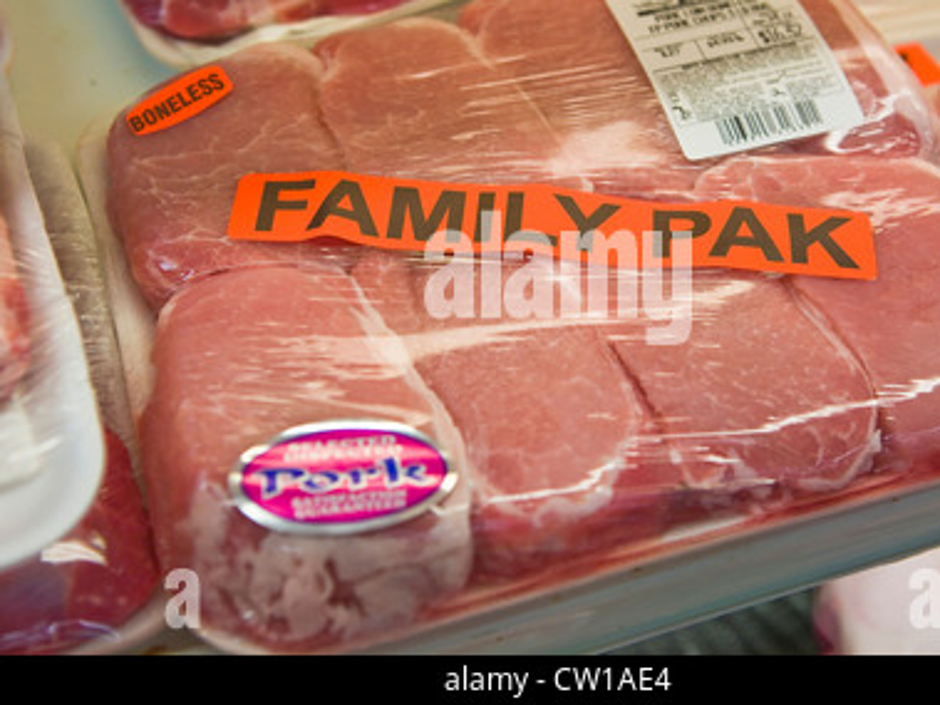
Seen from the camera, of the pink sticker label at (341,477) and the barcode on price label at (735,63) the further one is the barcode on price label.
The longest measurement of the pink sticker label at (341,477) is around 5.9 cm.
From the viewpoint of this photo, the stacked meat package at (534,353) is 46.9 cm away.
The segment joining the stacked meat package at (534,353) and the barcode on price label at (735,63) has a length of 12.9 cm.
